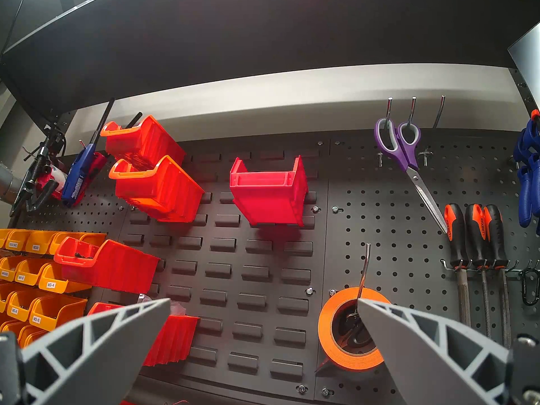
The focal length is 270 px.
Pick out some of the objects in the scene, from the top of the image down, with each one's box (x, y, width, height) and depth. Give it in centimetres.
1. purple scissors: [374, 98, 74, 136], 40.9 cm
2. blue soldering tool: [61, 98, 54, 109], 52.7 cm
3. red plastic bin: [101, 116, 84, 54], 50.3 cm
4. red plastic bin: [230, 156, 78, 70], 40.6 cm
5. red plastic bin: [109, 156, 95, 67], 46.5 cm
6. yellow plastic bin: [5, 229, 27, 22], 59.0 cm
7. yellow plastic bin: [25, 231, 34, 23], 56.8 cm
8. red plastic bin: [54, 237, 106, 57], 43.2 cm
9. yellow plastic bin: [14, 258, 38, 28], 57.4 cm
10. yellow plastic bin: [39, 263, 53, 31], 51.1 cm
11. orange tape roll: [318, 287, 71, 85], 35.3 cm
12. yellow plastic bin: [5, 288, 47, 34], 54.5 cm
13. yellow plastic bin: [29, 295, 58, 36], 52.8 cm

